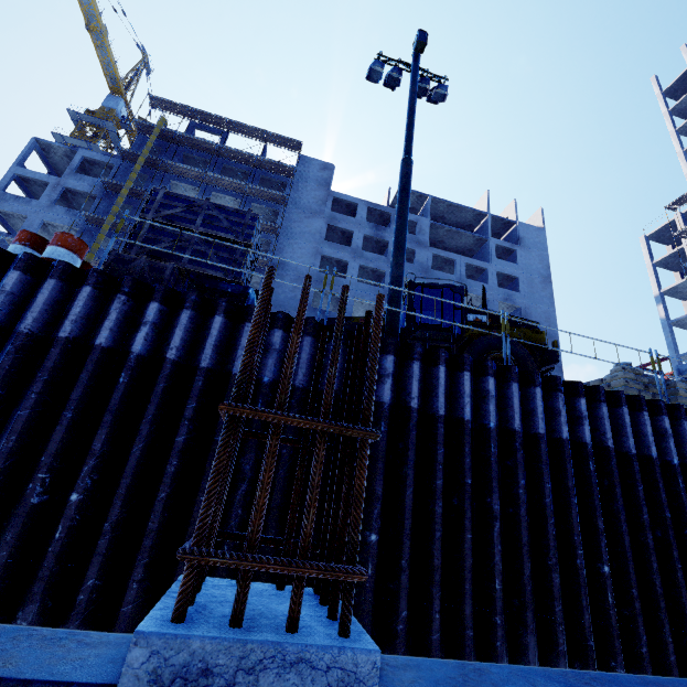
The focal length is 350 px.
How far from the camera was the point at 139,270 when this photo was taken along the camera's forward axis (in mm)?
6597

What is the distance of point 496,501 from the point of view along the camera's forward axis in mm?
5734

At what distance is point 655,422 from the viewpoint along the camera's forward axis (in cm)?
726

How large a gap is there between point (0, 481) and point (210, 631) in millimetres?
5377

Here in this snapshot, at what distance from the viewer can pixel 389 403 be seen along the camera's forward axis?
5951mm

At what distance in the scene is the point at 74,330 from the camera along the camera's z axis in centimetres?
524

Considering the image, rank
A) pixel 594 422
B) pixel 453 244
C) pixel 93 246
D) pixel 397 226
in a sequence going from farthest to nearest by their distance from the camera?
pixel 453 244
pixel 93 246
pixel 397 226
pixel 594 422

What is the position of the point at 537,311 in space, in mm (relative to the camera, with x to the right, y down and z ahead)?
(21912, -3632, 39825)

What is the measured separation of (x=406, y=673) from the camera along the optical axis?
1162 mm

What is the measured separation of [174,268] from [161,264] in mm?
255

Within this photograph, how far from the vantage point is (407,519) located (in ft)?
17.4

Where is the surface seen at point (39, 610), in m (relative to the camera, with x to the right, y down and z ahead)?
(-3.49, 3.06, 4.02)

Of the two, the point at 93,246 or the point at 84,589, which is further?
the point at 93,246

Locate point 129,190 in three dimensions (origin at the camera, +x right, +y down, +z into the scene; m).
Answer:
(-19.49, -14.00, 32.27)

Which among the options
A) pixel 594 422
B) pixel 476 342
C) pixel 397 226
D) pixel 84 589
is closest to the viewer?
pixel 84 589

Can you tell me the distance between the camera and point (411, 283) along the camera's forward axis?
11782mm

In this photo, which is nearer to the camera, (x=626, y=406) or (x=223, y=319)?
(x=223, y=319)

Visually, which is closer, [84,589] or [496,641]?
[84,589]

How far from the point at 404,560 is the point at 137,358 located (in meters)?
4.92

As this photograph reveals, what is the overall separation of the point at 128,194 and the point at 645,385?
129 ft

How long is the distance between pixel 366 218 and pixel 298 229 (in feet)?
32.8

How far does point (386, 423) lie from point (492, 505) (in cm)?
215

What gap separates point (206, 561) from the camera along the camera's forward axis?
0.93 metres
